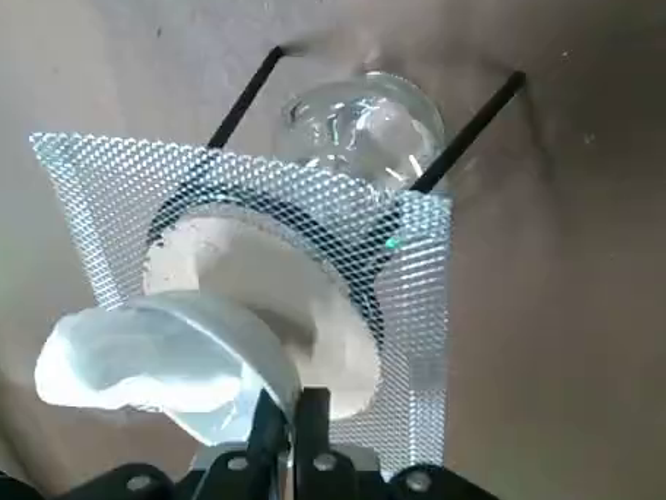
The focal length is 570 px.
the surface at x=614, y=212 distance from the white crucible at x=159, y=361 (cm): 19.7
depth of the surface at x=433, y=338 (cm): 15.2
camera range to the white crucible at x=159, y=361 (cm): 15.2
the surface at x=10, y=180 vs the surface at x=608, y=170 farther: surface at x=10, y=180
